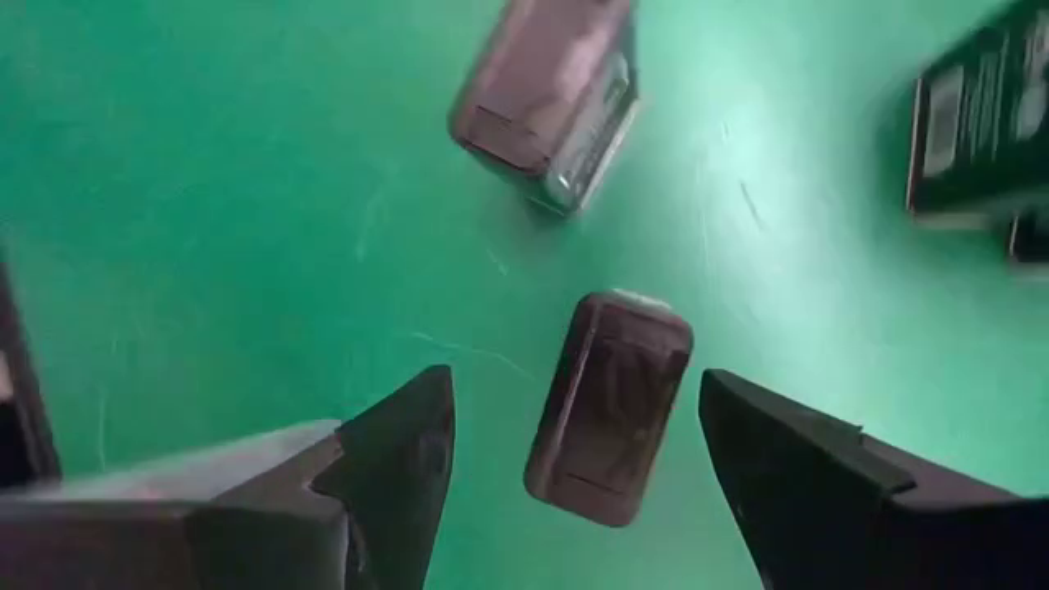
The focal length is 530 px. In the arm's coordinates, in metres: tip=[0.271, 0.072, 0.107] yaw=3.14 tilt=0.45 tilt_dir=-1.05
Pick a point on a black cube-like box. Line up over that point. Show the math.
Black cube-like box: pixel (610, 402)
Spot straight below the gripper: (597, 375)
Offset right in the picture ≈ 0.004 m
Offset up in the picture ≈ -0.006 m
Picture right, in the arm's axes = (cos(yaw), sin(yaw)) = (cos(3.14), sin(3.14)) = (-1.000, 0.002)
Picture up, in the arm's axes = (-sin(yaw), cos(yaw)) = (-0.002, -1.000)
Move = offset right * picture right + offset up * picture up = 0.004 * (-1.000, 0.002) + (-0.006) * (-0.002, -1.000) = (-0.004, 0.006) m
Target = tip + move = (0.271, 0.072) + (-0.004, 0.006) = (0.267, 0.078) m
Distance to move = sqrt((-0.004)^2 + 0.006^2) = 0.007 m
Lined up before the move (within 0.02 m)? 0.007 < 0.02, so yes
